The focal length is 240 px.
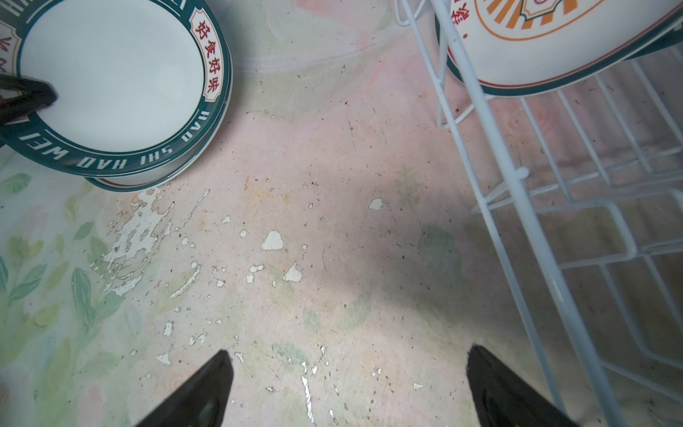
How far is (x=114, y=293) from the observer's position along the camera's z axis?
245mm

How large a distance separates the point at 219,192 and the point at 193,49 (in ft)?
0.438

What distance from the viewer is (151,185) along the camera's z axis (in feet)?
0.793

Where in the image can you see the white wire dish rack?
(518, 207)

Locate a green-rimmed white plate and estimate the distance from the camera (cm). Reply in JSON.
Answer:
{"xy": [111, 73], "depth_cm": 23.6}

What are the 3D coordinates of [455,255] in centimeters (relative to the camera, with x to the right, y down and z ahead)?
(8.7, 2.4, 19.5)

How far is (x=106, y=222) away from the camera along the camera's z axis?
26.2 centimetres

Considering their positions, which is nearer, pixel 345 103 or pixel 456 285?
pixel 456 285

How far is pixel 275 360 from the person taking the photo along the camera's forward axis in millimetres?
205

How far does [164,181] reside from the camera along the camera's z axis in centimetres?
23.4

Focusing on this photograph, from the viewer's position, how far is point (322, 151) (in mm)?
232

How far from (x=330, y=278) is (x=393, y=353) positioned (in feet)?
0.245

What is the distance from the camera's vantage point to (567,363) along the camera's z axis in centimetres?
17.0

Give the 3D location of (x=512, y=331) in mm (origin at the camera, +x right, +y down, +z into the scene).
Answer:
(123, 75, 179)

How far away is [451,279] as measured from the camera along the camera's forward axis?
19.2 cm

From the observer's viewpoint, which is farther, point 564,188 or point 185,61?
point 185,61

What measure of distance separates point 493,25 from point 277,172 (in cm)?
21.1

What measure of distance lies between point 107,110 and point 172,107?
0.058m
